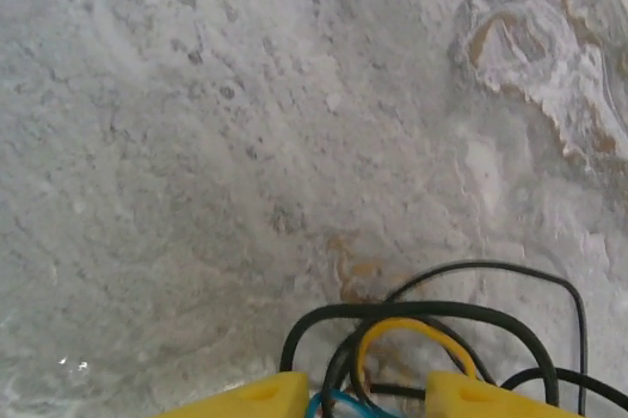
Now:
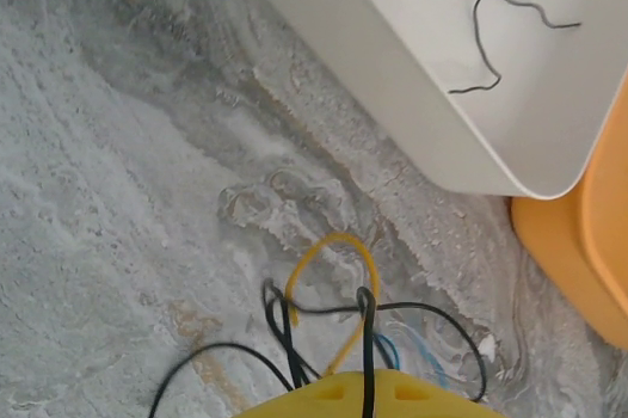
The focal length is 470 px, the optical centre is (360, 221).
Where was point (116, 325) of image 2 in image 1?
[221, 267]
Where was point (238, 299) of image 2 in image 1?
[462, 243]
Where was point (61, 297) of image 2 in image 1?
[111, 194]
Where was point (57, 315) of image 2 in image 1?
[103, 232]
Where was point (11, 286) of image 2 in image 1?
[3, 152]
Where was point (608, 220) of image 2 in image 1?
out of view
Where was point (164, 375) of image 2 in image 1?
hidden
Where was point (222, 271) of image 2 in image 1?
[441, 182]
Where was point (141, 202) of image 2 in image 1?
out of view
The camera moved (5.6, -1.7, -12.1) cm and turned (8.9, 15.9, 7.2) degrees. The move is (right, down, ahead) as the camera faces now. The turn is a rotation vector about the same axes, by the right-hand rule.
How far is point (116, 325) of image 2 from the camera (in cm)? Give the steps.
In image 1: (221, 267)
Lens distortion: small
With the camera's turn undone = (221, 267) rotated by (-8.9, -15.9, -7.2) degrees = (68, 384)
Shift in y = 384 - 325 = 59 px
Pixels from centre = 384 - 221 = 163 px
Depth = (focal length × move down - pixels from centre × move ahead) / shift = (470 × (-1.7) - 163 × (-12.1)) / 59 = (-799 - (-1972.3)) / 59 = 1173.3 / 59 = 19.9 cm
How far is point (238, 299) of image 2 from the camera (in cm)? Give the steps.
In image 1: (462, 243)
Lens distortion: small
With the camera's turn undone = (462, 243) rotated by (-8.9, -15.9, -7.2) degrees = (337, 311)
Shift in x = 337 - 238 = 99 px
Pixels from centre = 337 - 360 = -23 px
Depth = (focal length × move right - pixels from centre × move ahead) / shift = (470 × 5.6 - (-23) × (-12.1)) / 99 = (2632 - 278.3) / 99 = 2353.7 / 99 = 23.8 cm
